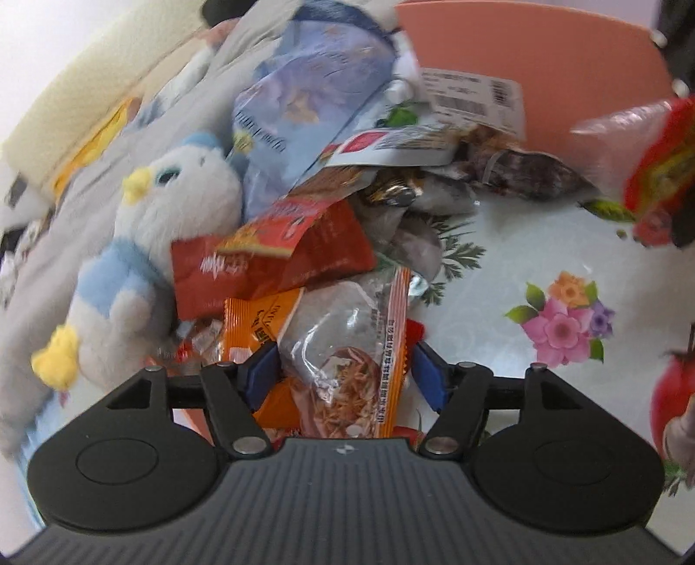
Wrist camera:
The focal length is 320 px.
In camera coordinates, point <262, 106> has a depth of 26.7 cm.
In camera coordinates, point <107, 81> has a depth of 104.7 cm.
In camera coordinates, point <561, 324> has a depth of 14.1 cm.
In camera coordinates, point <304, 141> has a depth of 27.7 cm.
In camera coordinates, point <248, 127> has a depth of 26.2 cm.
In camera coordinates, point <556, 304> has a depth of 14.8 cm.
